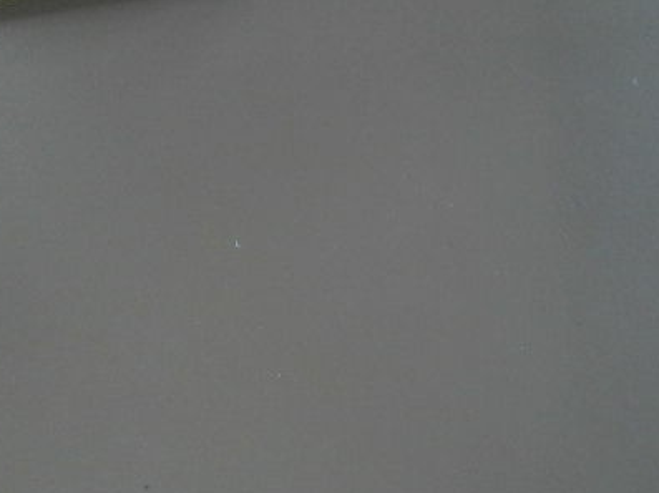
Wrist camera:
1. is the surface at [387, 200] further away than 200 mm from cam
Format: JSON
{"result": true}
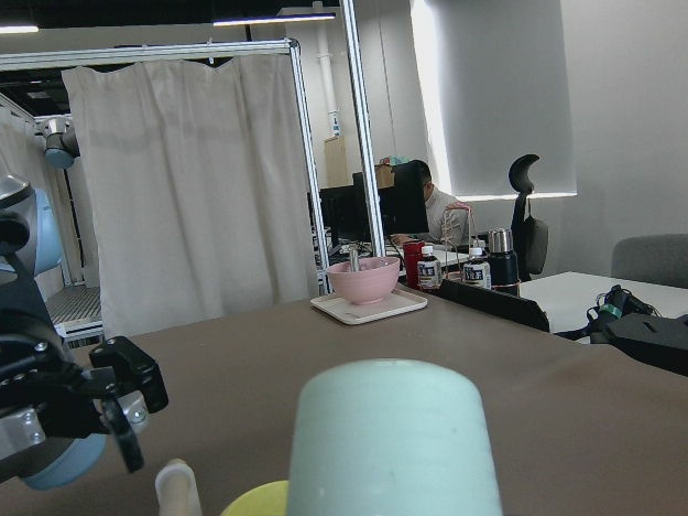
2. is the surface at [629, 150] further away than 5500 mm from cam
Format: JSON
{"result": false}
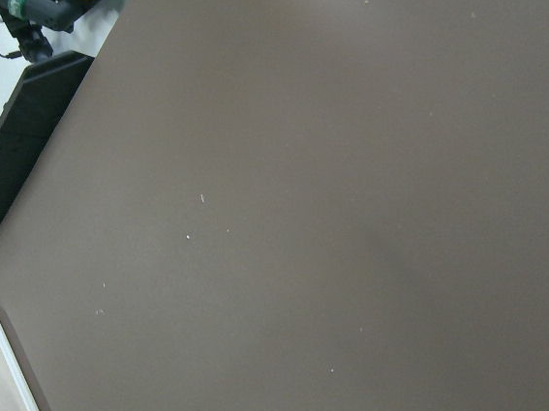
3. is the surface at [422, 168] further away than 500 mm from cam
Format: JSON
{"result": false}
